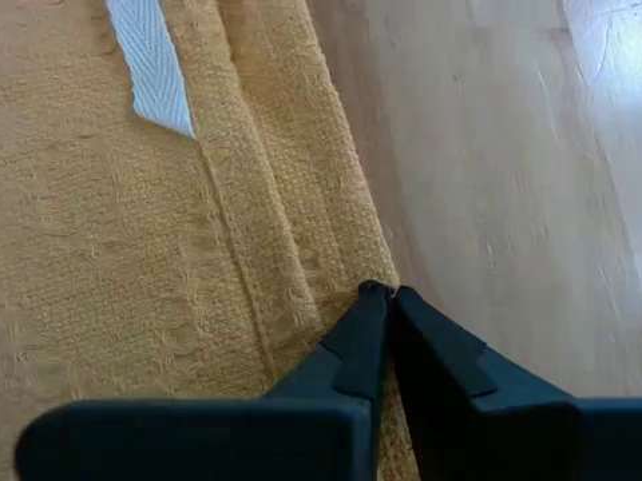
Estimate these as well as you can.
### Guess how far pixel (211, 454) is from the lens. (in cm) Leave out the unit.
3.5

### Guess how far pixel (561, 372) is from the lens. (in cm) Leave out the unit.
10.2

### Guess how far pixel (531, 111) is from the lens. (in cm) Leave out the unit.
11.7

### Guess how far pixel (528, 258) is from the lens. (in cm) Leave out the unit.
10.8

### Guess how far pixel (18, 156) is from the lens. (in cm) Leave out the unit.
11.3

